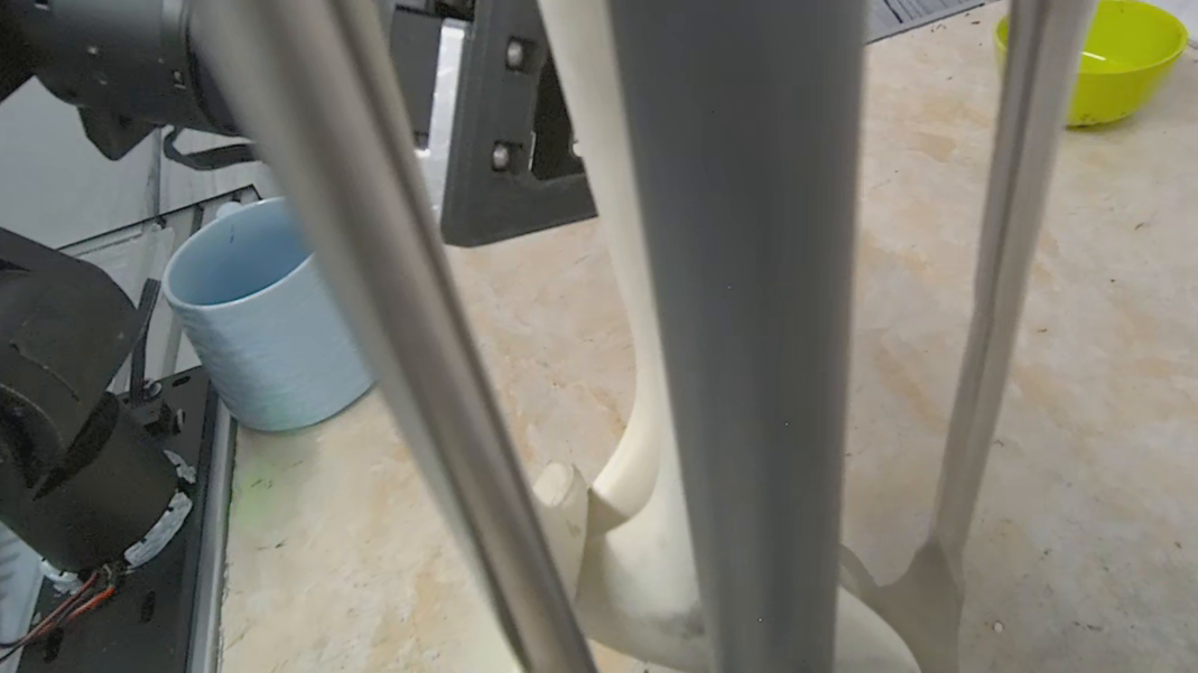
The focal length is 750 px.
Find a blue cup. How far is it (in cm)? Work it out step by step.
Position in the image: (279, 390)
Edge pixels: (211, 221), (312, 423)
Size in pixels = √((312 - 211)² + (423 - 221)²) = 226 px
Physical size ≈ 12.0 cm
Distance from the camera = focal length × physical size / size in pixels = 750 × 12.0 / 226 = 39.8 cm
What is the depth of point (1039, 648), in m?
0.276
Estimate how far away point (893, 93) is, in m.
0.567
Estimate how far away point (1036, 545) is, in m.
0.303
